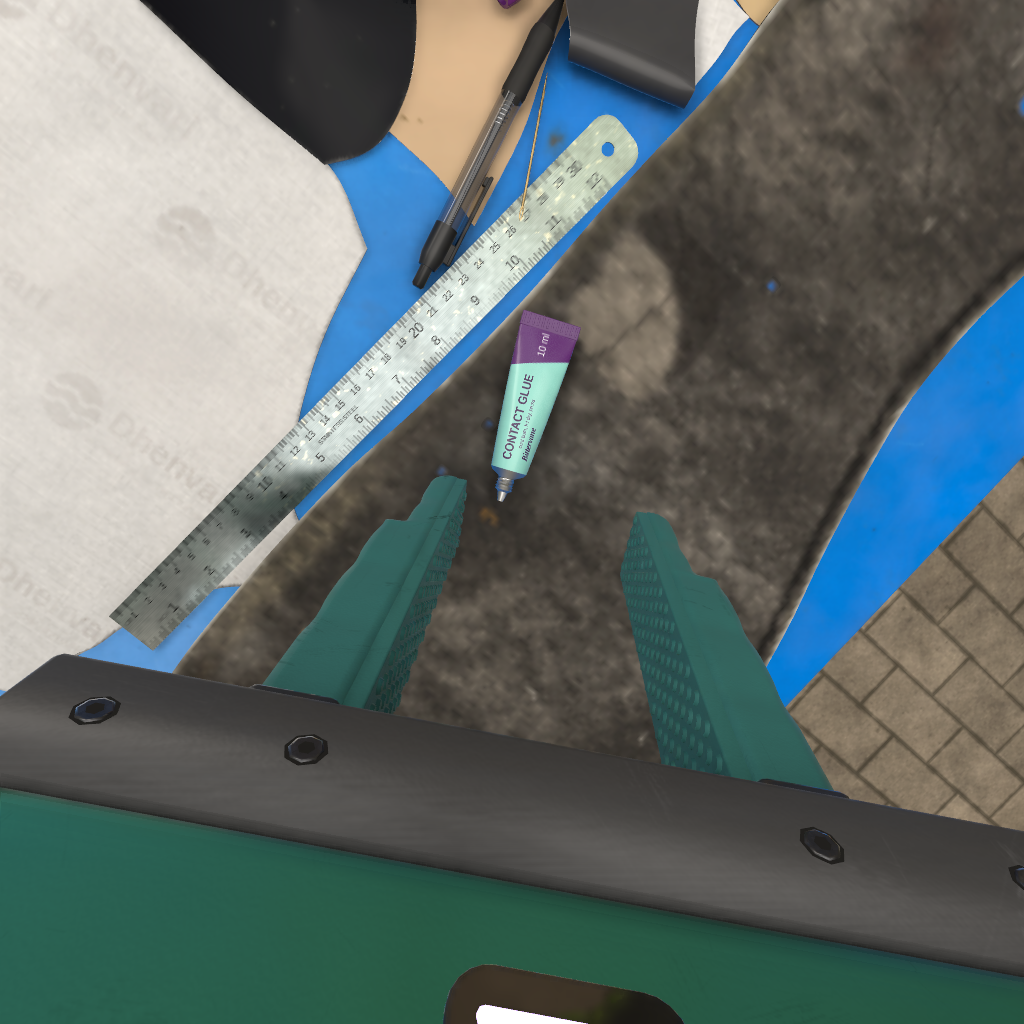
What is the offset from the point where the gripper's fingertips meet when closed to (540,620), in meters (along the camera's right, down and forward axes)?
(0.003, 0.050, 0.107)

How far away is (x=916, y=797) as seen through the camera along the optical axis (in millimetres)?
1250

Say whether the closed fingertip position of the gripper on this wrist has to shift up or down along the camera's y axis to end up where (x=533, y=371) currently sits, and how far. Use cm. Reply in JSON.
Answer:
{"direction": "up", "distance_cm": 6.9}

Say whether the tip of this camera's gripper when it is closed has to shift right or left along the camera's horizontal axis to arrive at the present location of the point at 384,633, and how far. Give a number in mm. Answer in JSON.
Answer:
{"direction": "left", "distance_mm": 34}

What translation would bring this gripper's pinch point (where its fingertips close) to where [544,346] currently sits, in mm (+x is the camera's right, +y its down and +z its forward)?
(4, -81, 74)

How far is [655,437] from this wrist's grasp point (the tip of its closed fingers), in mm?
119

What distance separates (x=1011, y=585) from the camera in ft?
3.848

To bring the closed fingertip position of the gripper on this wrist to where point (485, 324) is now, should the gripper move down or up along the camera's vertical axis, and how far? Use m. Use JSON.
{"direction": "up", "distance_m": 0.092}

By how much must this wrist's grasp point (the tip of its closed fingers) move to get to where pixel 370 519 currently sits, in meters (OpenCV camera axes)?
(-0.079, -0.002, 0.088)

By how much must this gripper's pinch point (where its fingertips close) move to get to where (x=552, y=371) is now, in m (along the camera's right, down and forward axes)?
(0.007, -0.069, 0.075)

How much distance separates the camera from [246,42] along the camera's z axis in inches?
9.78

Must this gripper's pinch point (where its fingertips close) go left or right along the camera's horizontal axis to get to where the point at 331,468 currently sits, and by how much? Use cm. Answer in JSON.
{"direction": "left", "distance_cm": 9.6}

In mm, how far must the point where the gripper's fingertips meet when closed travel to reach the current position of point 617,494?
107

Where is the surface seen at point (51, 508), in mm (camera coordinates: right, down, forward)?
(-209, -2, 281)

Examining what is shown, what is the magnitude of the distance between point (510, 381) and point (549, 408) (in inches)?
0.85

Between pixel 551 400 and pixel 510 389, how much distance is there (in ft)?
0.064

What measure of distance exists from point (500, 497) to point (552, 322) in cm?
8.4

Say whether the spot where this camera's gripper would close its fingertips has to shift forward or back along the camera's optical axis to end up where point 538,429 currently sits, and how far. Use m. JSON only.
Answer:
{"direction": "forward", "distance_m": 0.075}

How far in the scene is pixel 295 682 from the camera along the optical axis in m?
0.095

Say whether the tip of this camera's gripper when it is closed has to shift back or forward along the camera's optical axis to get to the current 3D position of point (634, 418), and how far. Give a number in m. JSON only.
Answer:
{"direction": "forward", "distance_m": 0.091}
